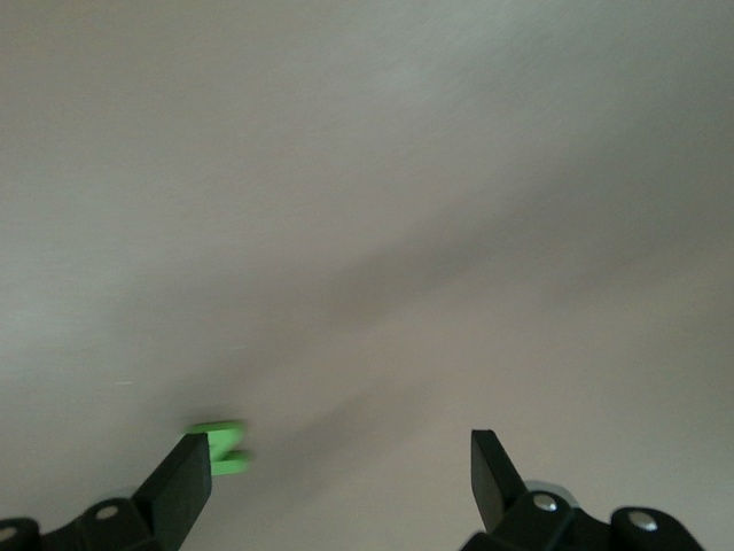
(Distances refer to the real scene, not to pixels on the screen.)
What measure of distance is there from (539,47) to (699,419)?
0.252 m

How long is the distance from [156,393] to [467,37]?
0.259m

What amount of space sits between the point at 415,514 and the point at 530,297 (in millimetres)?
158

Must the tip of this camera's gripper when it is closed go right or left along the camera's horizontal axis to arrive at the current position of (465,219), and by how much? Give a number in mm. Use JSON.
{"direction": "right", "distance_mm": 64}

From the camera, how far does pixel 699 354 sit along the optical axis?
0.899 feet

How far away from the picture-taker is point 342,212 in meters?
0.240

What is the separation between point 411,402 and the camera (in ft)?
0.879

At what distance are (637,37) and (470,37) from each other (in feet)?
0.292

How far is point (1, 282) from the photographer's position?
0.236 metres

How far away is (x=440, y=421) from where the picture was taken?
0.893ft

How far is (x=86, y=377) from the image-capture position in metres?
0.250

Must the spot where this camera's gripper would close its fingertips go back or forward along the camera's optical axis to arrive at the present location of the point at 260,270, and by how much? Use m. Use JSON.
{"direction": "forward", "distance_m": 0.080}

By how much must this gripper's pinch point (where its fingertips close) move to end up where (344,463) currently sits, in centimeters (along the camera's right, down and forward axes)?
(-0.5, 5.5, 11.0)

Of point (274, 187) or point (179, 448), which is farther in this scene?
point (274, 187)

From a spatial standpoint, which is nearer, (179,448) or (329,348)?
(179,448)

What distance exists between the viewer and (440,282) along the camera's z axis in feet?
0.829

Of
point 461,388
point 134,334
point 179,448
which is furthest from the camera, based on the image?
point 461,388

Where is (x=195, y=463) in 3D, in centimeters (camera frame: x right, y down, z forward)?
(-5.4, 5.8, 13.7)

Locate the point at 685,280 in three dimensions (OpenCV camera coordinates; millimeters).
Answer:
(189, 2, 263)

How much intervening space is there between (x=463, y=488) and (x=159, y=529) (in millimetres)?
216

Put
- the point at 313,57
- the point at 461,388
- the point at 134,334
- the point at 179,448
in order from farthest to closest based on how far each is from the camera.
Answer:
the point at 461,388 > the point at 134,334 > the point at 313,57 > the point at 179,448

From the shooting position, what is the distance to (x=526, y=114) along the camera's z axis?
23.5cm

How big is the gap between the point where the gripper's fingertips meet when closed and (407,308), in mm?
105

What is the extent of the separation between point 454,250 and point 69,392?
0.767 feet

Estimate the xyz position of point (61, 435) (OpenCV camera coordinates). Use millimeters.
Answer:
(-180, 93, 257)

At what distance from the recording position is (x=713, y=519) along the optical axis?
0.302 meters

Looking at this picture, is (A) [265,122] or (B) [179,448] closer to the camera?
(B) [179,448]
